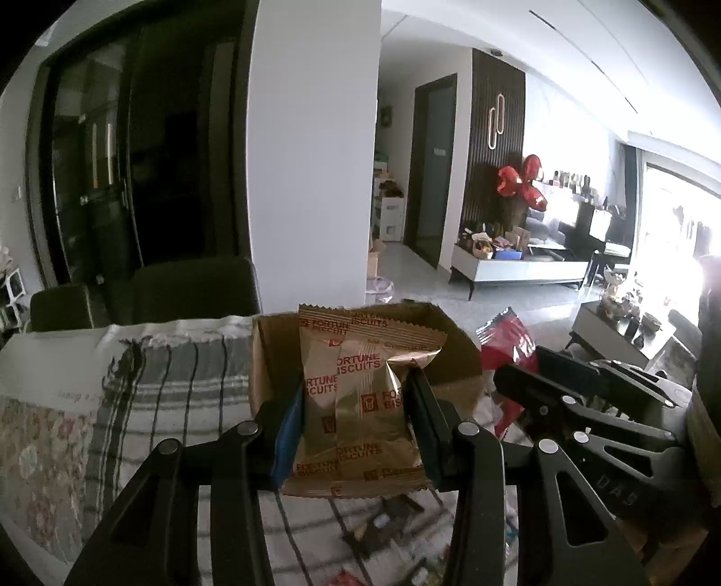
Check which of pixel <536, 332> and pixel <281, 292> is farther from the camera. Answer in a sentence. As for pixel <536, 332> and pixel <281, 292>, the farther away is pixel <536, 332>.
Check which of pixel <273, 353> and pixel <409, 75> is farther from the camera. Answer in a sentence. As for pixel <273, 353> and pixel <409, 75>, the farther away is pixel <409, 75>.
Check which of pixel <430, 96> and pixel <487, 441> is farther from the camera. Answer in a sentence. As for pixel <430, 96> and pixel <487, 441>, the farther away is pixel <430, 96>.
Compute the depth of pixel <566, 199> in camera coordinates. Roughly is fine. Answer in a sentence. Pixel <566, 199> has a depth from the camera of 2.4 meters.
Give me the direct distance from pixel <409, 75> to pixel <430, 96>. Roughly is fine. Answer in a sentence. The straight-line distance between pixel <409, 75> and pixel <430, 96> is 0.5 meters.
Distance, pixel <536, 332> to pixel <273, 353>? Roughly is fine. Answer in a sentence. The Euclidean distance from pixel <536, 332> to pixel <273, 353> measures 2.2 meters.
